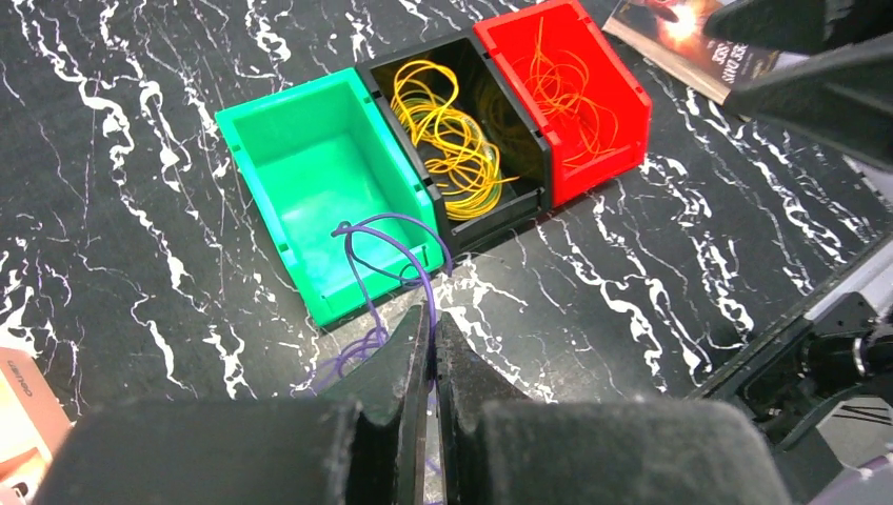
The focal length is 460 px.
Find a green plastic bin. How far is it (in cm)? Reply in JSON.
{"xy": [330, 176], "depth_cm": 43.5}
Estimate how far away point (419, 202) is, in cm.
36.1
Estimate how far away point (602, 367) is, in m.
0.429
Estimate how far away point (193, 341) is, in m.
0.377
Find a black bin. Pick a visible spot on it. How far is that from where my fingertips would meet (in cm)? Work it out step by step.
Where the fingertips would meet: pixel (431, 311), depth ~ 14.9 cm
Black bin: pixel (488, 102), depth ~ 43.4 cm
Ahead = object depth - fingertip depth = 43.4 - 14.9 = 28.5 cm
Right of the fingertips ~ 5.0 cm
Down from the fingertips ~ -16.5 cm
Total distance = sqrt(ahead**2 + right**2 + down**2) = sqrt(28.5**2 + 5.0**2 + (-16.5)**2) = 33.3 cm
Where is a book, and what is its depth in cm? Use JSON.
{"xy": [658, 25], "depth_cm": 55.1}
